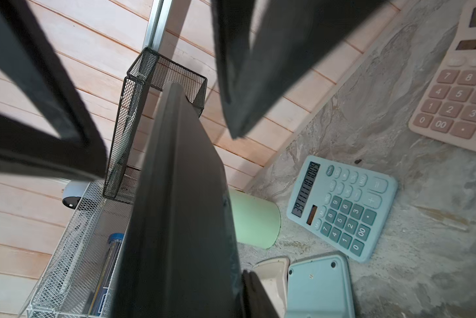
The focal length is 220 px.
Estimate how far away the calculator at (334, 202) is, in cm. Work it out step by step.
Actual size: about 14.7 cm
Edges: (294, 185), (384, 223)
Size in pixels = sqrt((384 - 294)^2 + (223 - 185)^2) = 98 px
Depth = focal length * actual size / size in pixels = 220 * 14.7 / 98 = 33.0 cm
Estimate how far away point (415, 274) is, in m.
0.244
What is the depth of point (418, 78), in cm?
30.2
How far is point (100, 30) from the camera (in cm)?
44.4
